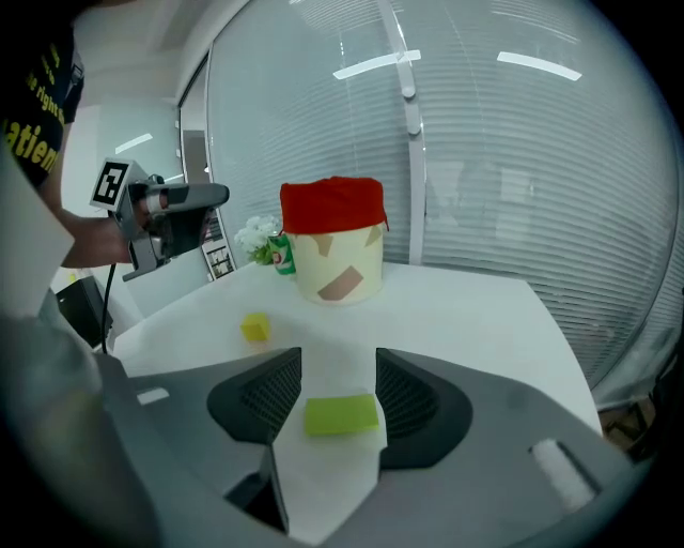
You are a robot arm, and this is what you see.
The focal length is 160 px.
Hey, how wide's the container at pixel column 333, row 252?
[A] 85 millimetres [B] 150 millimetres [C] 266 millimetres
B
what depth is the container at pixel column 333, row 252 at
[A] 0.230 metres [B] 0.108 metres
A
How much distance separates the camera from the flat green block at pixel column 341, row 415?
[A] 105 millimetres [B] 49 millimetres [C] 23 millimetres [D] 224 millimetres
A
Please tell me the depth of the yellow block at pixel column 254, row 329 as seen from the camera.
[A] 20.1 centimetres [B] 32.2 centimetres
A
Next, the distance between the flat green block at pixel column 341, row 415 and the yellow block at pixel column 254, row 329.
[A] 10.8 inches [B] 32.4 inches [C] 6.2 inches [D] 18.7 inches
C
